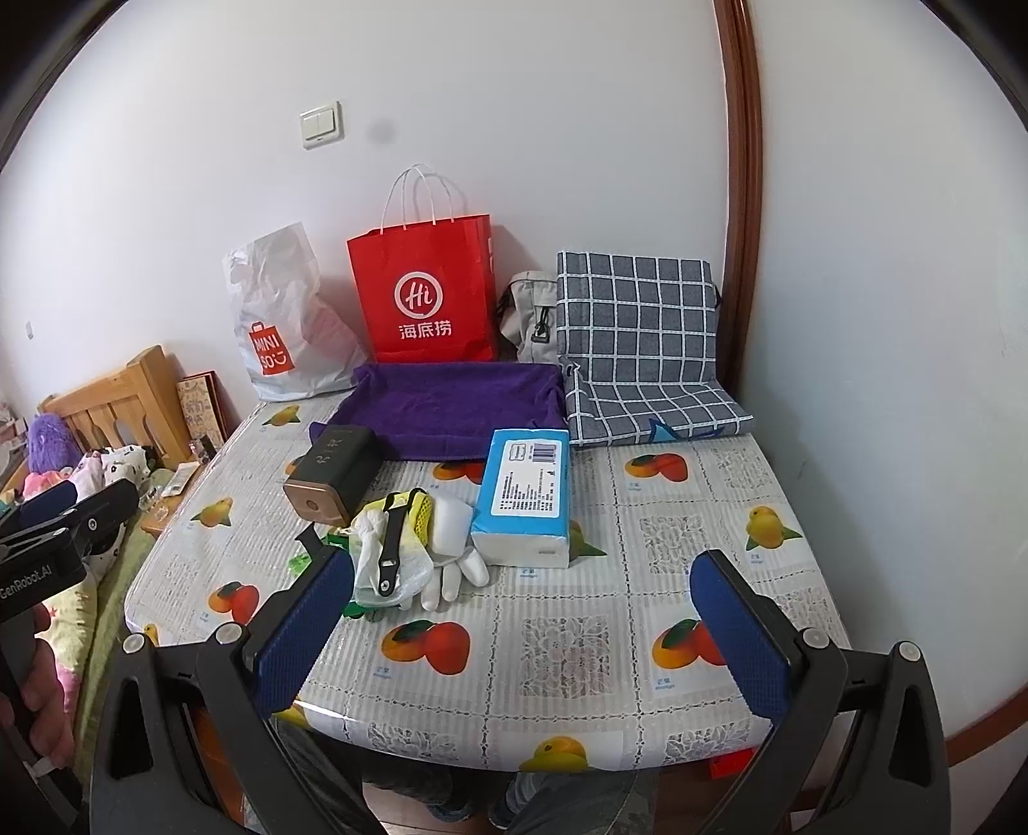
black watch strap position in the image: x=389, y=546
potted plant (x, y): can't see any potted plant
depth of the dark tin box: 41.9 cm
